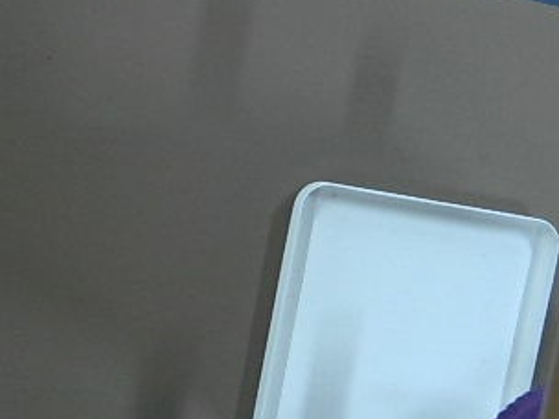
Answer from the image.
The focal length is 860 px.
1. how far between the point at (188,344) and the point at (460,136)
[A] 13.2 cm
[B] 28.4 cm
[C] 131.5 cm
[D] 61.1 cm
[A]
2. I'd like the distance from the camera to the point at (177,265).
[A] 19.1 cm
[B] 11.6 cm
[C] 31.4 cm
[C]
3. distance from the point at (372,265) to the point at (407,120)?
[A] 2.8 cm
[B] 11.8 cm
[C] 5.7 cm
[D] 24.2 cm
[C]
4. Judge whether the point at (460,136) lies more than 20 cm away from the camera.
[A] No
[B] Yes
[B]
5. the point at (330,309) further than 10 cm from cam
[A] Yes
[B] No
[A]
